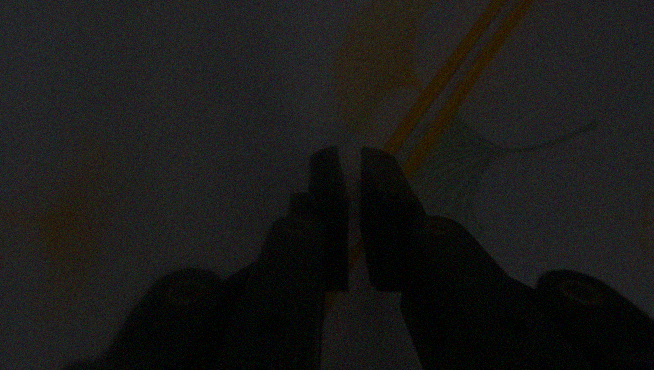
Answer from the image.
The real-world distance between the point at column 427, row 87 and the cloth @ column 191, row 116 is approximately 3 in.
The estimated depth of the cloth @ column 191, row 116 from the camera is 5 in.
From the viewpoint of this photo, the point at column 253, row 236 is 4 in away.
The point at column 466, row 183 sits 5 in from the camera.
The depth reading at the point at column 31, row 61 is 5 in.
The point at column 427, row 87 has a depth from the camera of 5 in.
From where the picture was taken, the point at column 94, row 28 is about 5 in away.
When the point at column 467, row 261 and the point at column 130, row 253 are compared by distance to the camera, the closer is the point at column 467, row 261.
